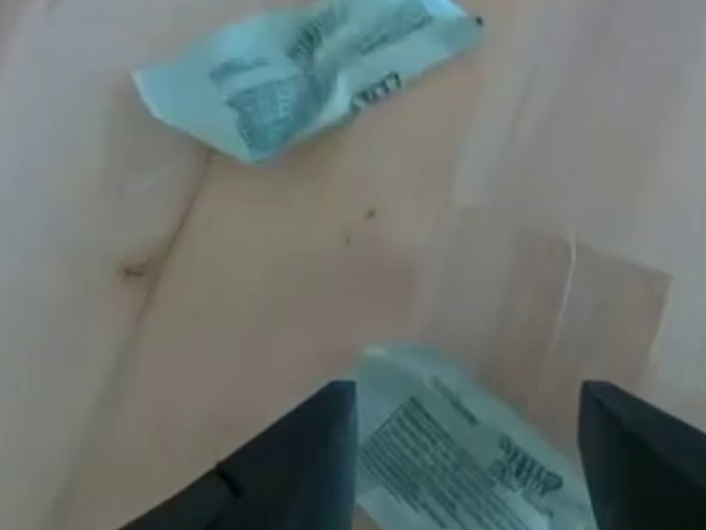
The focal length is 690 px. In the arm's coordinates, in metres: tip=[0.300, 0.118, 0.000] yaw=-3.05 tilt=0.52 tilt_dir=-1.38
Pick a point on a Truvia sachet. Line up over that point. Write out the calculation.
Truvia sachet: at (484, 512)
Going straight down, the gripper lands at: (481, 419)
Error right in the picture: about 0.001 m
Error up in the picture: about -0.016 m
Picture right, in the arm's axes = (cos(yaw), sin(yaw)) = (cos(-3.05), sin(-3.05)) = (-0.996, -0.091)
Picture up, in the arm's axes = (-sin(yaw), cos(yaw)) = (0.091, -0.996)
Move = error right * picture right + error up * picture up = 0.001 * (-0.996, -0.091) + (-0.016) * (0.091, -0.996) = (-0.002, 0.016) m
Goal = tip + move = (0.300, 0.118) + (-0.002, 0.016) = (0.298, 0.134) m
Distance to move = sqrt((-0.002)^2 + 0.016^2) = 0.016 m
Already lined up (within 0.02 m)? 0.016 < 0.02, so yes
